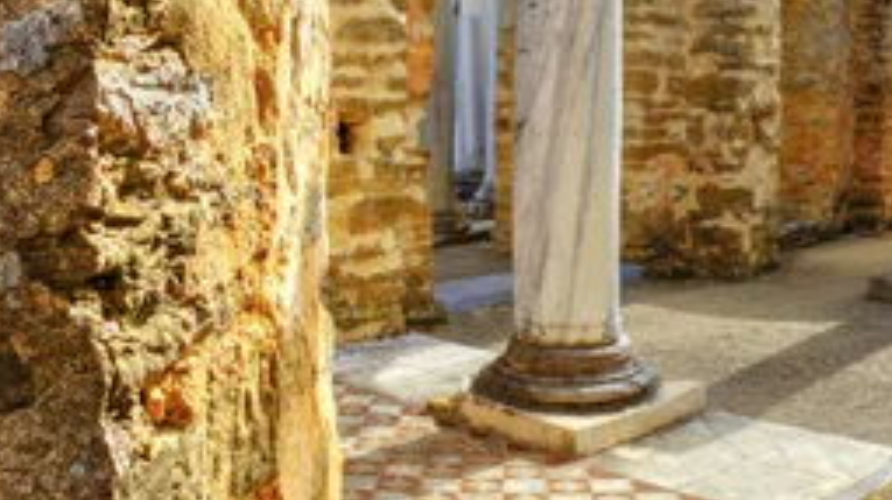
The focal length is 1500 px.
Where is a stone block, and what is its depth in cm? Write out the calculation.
Location: (578, 428)
Endpoints: (439, 414), (697, 414)
Apparent size = 697 - 439 = 258 px
True size ~ 80.9 cm
Distance from the camera = focal length * true size / apparent size = 1500 * 80.9 / 258 = 470.3 cm
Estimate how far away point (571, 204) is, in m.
5.242
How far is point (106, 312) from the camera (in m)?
1.514
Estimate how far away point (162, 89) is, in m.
1.571
